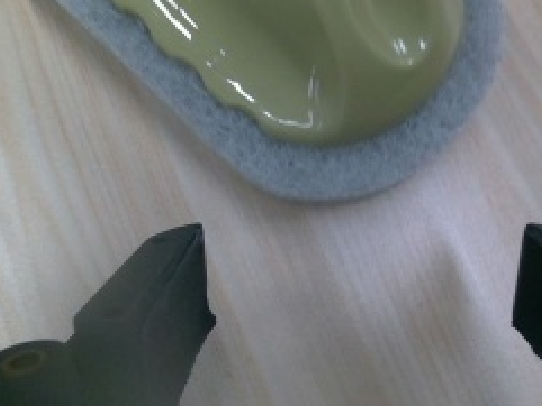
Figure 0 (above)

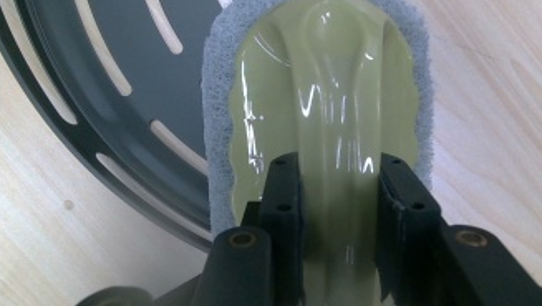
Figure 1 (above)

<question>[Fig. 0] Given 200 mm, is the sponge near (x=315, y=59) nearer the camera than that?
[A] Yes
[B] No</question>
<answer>[A]</answer>
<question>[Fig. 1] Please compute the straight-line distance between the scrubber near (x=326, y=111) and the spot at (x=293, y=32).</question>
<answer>22 mm</answer>
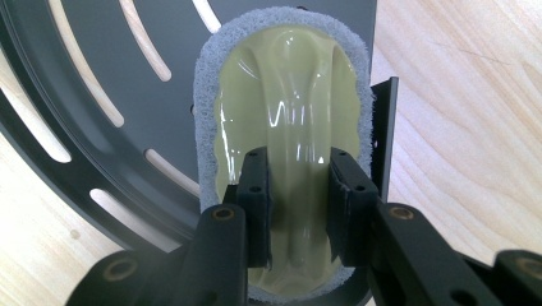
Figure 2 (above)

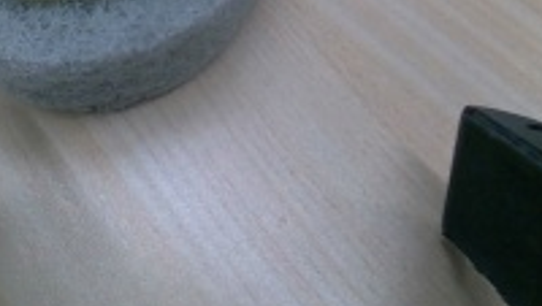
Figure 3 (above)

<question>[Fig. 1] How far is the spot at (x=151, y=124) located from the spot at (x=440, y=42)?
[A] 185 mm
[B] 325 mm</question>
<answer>[A]</answer>
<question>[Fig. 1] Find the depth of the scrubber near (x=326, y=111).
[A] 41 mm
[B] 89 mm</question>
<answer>[B]</answer>
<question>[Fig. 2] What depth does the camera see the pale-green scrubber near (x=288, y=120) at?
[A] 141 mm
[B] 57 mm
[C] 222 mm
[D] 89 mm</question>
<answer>[D]</answer>
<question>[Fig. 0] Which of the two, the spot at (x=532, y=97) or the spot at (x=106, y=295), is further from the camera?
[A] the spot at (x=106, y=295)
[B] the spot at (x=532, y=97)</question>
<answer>[B]</answer>
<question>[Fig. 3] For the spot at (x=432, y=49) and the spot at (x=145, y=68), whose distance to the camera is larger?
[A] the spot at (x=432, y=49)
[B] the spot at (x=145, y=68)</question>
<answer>[A]</answer>
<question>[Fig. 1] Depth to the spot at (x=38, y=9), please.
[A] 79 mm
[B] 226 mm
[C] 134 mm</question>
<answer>[B]</answer>
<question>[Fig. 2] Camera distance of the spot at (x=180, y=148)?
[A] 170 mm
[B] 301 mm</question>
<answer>[A]</answer>
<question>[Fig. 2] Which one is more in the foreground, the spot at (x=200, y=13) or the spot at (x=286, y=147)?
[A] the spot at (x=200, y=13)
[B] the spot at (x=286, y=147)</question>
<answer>[B]</answer>
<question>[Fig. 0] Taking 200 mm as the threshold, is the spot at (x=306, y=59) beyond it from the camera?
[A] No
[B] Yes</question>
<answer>[A]</answer>
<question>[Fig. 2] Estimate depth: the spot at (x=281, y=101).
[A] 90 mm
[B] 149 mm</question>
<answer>[A]</answer>
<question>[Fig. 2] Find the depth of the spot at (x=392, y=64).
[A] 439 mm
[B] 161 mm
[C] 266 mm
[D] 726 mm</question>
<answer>[B]</answer>
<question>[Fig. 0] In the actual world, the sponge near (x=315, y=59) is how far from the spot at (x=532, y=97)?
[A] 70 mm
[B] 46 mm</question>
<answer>[A]</answer>
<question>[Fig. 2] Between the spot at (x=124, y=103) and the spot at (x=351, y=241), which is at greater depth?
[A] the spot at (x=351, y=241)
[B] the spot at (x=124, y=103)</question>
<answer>[B]</answer>
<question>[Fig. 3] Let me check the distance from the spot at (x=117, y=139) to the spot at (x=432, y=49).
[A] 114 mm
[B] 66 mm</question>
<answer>[B]</answer>
